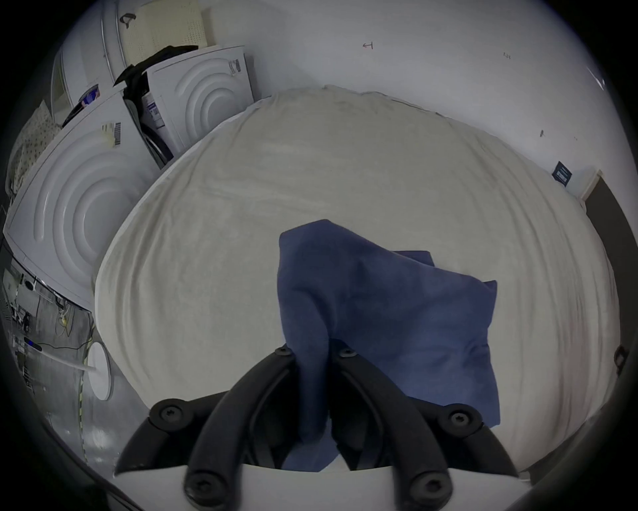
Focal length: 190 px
real distance the spot at pixel [320, 200] to the spot at pixel [311, 95] = 644 mm
real distance the spot at pixel [208, 182] to the spot at pixel [277, 354] = 340 mm
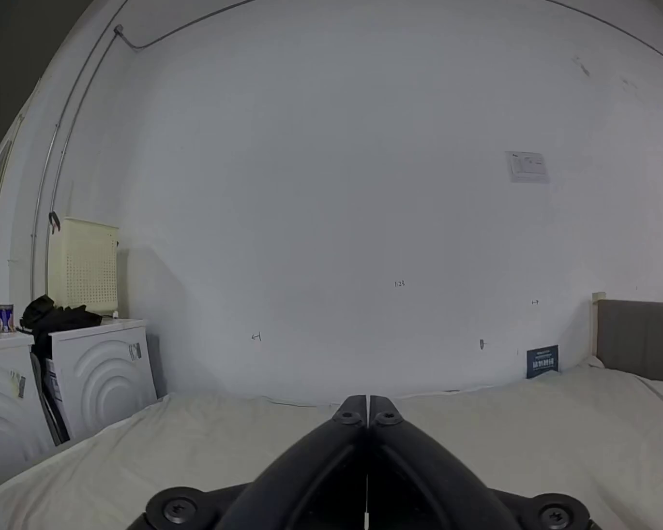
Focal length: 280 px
real distance the spot at pixel [346, 148] to the spot at pixel [555, 122] = 1151 mm
real distance the spot at pixel [387, 109] to the spot at pixel [554, 466] = 1478 mm
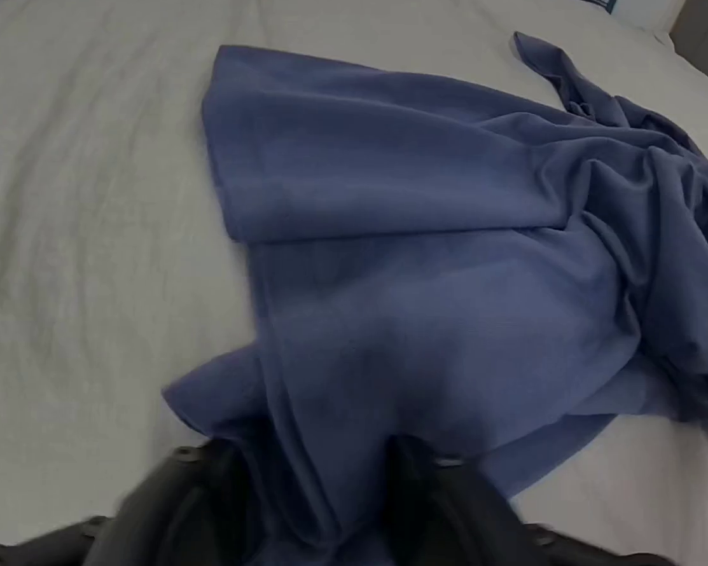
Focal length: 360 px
real distance the spot at pixel [238, 222] to the spot at pixel [273, 87] = 116 mm
real distance the spot at pixel [310, 426] to the spot at pixel [28, 449] = 112 mm
